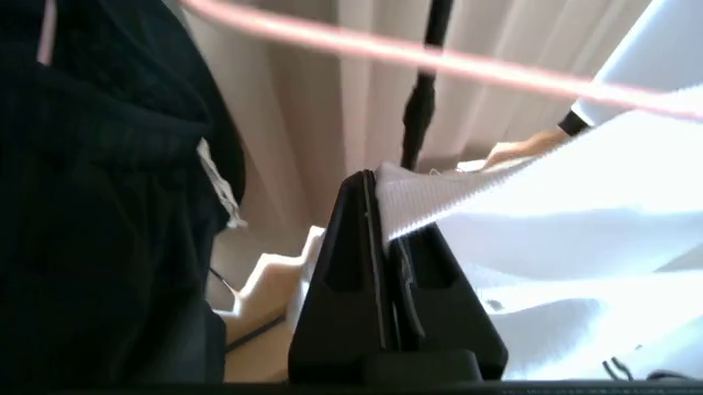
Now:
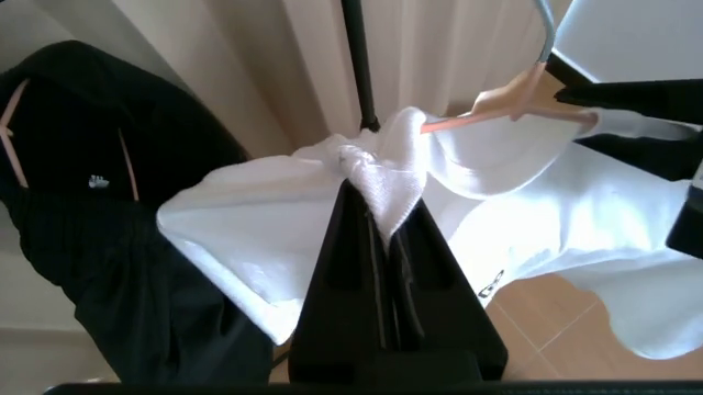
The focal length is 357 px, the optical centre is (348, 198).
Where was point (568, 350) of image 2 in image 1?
out of view
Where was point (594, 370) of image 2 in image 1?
out of view
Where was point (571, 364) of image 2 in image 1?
out of view
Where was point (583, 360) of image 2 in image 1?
out of view
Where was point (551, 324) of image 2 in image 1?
out of view
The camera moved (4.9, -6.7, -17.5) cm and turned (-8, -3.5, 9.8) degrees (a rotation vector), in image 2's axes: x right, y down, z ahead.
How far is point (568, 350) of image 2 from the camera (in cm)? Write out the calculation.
Same point in image 1: out of view, so can't triangulate
Depth by eye ≈ 106.6 cm
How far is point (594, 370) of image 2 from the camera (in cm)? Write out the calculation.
Same point in image 1: out of view, so can't triangulate
Depth by eye ≈ 103.0 cm
